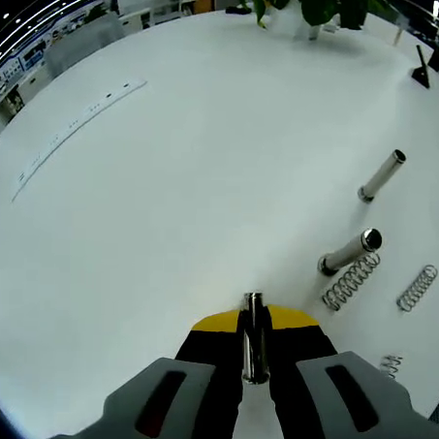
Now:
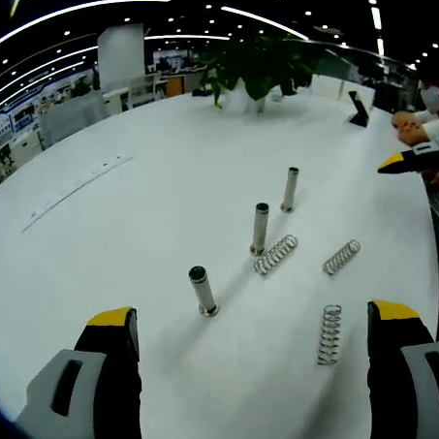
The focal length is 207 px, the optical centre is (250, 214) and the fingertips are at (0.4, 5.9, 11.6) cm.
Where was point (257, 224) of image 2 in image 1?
[353, 248]
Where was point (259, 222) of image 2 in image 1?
[356, 247]
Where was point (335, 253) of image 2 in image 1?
[411, 283]
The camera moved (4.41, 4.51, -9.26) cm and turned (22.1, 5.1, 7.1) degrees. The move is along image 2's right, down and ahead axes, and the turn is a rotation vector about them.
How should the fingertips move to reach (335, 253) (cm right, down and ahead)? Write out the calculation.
In image 1: (411, 283)
Lens distortion: too large to triangulate
Depth ≈ 20.4 cm
Right of the camera ≈ 9.1 cm
Down from the camera ≈ 4.1 cm
From the fingertips = (right, down, depth) - fingertips = (9.1, 4.1, 20.4) - (0.4, 5.9, 11.6) = (8.7, -1.8, 8.8) cm
Between the fingers? no
